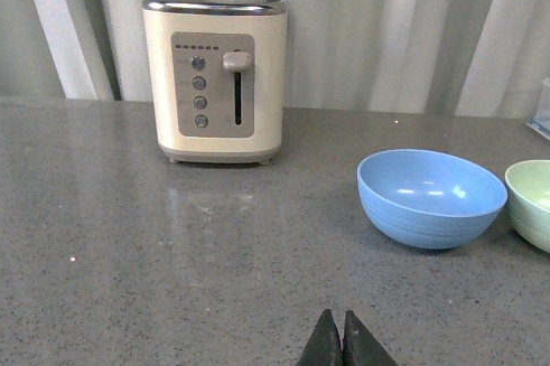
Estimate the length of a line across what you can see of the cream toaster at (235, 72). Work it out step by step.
Real size ≈ 14.4 cm
Endpoints: (150, 72), (283, 72)
Size in the image = 283 - 150 = 133 px
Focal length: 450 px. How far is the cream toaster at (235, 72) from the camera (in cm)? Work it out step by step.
Distance = focal length · real size / size in the image = 450 · 14.4 / 133 = 48.7 cm
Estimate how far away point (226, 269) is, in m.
0.377
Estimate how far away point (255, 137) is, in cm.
51.7
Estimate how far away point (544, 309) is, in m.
0.356
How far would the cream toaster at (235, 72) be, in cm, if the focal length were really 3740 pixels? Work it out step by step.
Distance = focal length · real size / size in the image = 3740 · 14.4 / 133 = 404.9 cm
